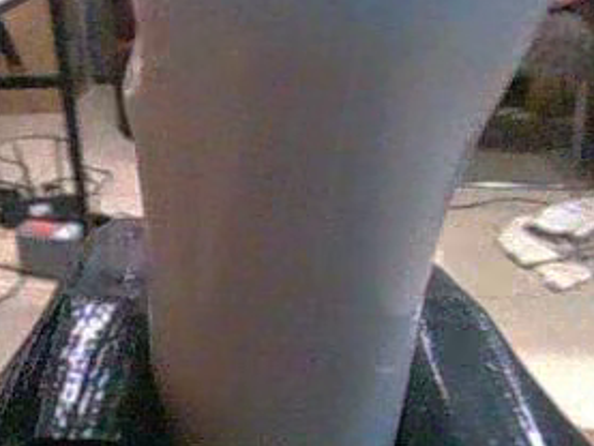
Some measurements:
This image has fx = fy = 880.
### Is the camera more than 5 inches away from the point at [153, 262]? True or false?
False.

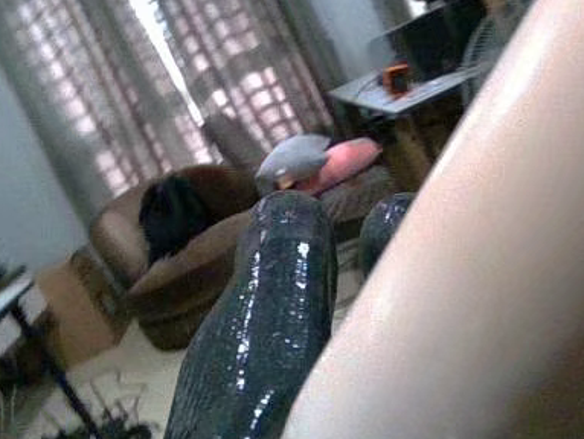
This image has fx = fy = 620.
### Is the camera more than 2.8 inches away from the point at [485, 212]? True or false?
False.

